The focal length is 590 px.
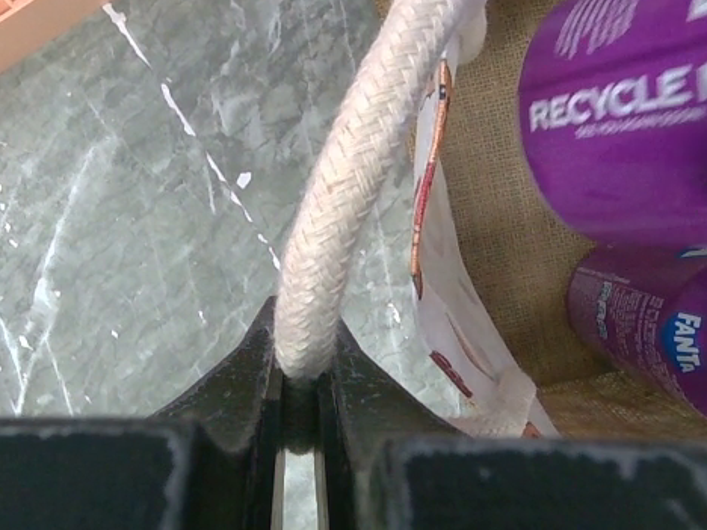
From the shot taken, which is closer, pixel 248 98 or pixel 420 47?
pixel 420 47

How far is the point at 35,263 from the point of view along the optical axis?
29.5 centimetres

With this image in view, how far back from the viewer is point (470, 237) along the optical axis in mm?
302

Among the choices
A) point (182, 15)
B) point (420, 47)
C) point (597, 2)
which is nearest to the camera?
point (420, 47)

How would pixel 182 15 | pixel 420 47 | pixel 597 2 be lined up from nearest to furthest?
pixel 420 47, pixel 597 2, pixel 182 15

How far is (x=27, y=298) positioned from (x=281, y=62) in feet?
0.589

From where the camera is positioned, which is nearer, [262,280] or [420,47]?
[420,47]

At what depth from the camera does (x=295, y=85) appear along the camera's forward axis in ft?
0.959

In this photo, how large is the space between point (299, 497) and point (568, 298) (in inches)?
6.81

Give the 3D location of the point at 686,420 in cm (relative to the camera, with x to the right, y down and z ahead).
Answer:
(12.6, 5.9, 23.6)

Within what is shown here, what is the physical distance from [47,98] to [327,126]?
0.143 m

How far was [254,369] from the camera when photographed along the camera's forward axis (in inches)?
4.23

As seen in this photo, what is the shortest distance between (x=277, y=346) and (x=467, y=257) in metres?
0.222

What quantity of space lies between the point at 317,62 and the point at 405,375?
16.6cm

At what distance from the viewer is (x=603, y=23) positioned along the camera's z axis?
119 mm

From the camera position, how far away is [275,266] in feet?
0.992

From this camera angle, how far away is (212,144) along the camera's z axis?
29.3 cm

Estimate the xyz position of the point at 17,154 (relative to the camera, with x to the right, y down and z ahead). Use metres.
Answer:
(-0.173, -0.057, 0.288)

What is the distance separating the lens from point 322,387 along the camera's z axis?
0.103 meters

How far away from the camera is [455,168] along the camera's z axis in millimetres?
298

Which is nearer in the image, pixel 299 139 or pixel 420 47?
pixel 420 47

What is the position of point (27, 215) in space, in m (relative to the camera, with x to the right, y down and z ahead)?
(-0.168, -0.026, 0.292)

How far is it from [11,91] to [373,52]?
0.276m
